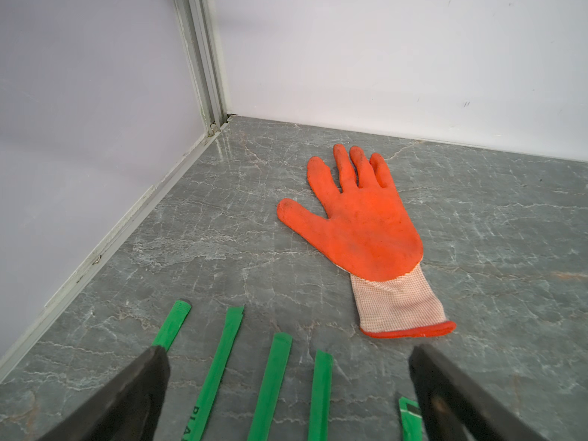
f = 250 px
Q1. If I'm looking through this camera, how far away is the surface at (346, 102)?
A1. 40.0 cm

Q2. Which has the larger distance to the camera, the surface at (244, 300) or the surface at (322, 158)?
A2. the surface at (322, 158)

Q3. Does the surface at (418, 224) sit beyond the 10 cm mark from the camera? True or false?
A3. true

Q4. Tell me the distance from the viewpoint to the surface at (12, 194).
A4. 20.9 cm

